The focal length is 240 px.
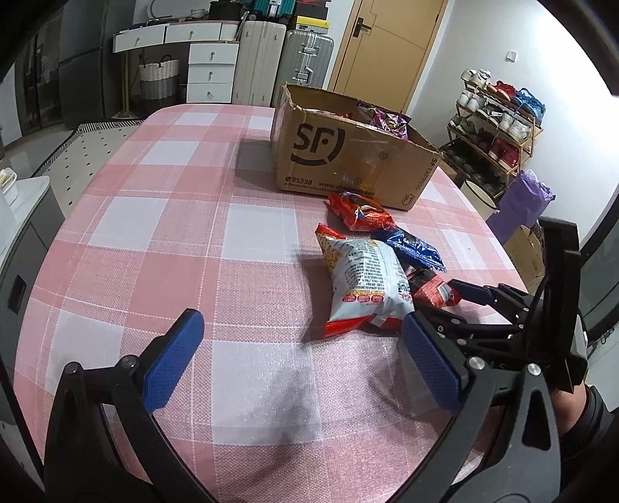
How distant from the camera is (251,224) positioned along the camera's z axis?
0.868 feet

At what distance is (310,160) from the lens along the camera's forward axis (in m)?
0.29

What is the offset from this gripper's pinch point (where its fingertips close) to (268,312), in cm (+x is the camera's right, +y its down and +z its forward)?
(-3.0, 2.2, 6.9)

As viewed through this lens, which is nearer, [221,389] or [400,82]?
[221,389]

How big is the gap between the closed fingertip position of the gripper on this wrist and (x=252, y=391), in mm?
84

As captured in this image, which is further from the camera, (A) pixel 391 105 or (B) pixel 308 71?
(A) pixel 391 105

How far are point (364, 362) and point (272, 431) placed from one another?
0.10 m

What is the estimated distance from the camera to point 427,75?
216.7 centimetres

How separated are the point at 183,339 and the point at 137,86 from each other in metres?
2.67

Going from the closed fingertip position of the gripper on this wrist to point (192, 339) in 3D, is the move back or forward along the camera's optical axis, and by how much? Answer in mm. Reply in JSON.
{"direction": "back", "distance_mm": 33}

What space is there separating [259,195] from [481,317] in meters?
0.35

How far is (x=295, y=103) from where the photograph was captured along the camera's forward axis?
0.37 m

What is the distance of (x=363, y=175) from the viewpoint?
0.31 metres

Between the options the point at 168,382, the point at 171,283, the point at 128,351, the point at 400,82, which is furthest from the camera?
the point at 400,82

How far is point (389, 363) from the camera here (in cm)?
18.9

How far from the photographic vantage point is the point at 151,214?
0.778 ft

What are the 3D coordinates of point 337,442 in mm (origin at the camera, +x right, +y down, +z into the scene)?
(26, 149, 133)

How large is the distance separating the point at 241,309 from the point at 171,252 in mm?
94

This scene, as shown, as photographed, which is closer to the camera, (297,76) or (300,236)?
(300,236)

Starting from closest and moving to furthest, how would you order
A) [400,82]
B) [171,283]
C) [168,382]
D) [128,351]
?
[168,382] < [128,351] < [171,283] < [400,82]

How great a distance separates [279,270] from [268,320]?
0.06 m

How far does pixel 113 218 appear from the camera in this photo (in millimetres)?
216

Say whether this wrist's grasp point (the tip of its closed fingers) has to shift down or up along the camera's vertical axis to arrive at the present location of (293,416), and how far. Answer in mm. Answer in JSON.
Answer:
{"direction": "down", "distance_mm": 91}

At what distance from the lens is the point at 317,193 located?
1.088ft

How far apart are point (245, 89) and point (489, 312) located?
2.26 meters

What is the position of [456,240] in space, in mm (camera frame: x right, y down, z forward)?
(269, -11, 358)

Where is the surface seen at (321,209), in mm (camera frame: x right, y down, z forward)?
(23, -50, 315)
